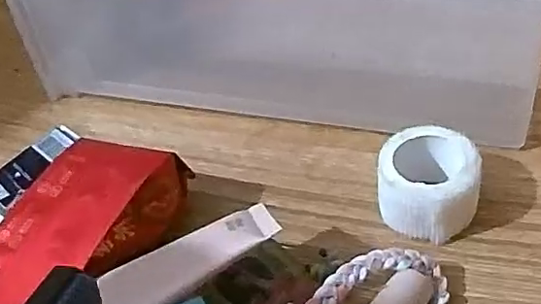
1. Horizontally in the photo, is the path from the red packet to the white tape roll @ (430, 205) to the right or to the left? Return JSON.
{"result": "right"}
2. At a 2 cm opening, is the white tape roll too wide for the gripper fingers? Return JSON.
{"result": true}
